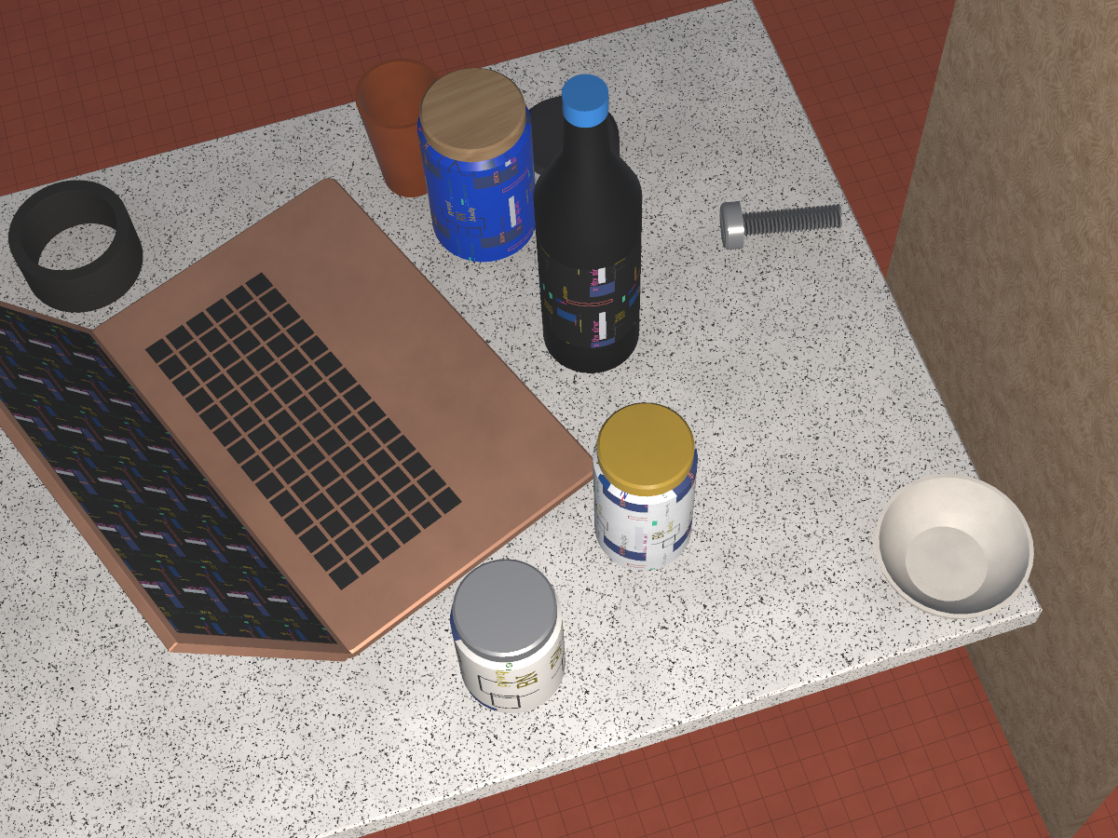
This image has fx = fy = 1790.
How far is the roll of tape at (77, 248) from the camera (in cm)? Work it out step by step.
True span ≈ 10.7 cm
Endpoints: (46, 186), (106, 305)
Apparent span = √((106 − 46)² + (305 − 186)²) = 133 px
Distance from the camera = focal length × true span ÷ apparent span = 1790 × 10.7 ÷ 133 = 144.0 cm
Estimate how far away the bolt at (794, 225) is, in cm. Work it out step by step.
True span ≈ 10.0 cm
Endpoints: (720, 225), (841, 225)
Apparent span = 841 − 720 = 121 px
Distance from the camera = focal length × true span ÷ apparent span = 1790 × 10.0 ÷ 121 = 147.9 cm
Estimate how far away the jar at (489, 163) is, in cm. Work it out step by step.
True span ≈ 8.3 cm
Endpoints: (424, 168), (533, 160)
Apparent span = √((533 − 424)² + (168 − 160)²) = 109 px
Distance from the camera = focal length × true span ÷ apparent span = 1790 × 8.3 ÷ 109 = 136.3 cm
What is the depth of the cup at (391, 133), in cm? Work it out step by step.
True span ≈ 10.7 cm
Endpoints: (387, 185), (399, 58)
Apparent span = √((399 − 387)² + (185 − 58)²) = 128 px
Distance from the camera = focal length × true span ÷ apparent span = 1790 × 10.7 ÷ 128 = 149.6 cm
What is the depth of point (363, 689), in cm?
127.6
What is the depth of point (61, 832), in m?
1.234
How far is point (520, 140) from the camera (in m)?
1.331
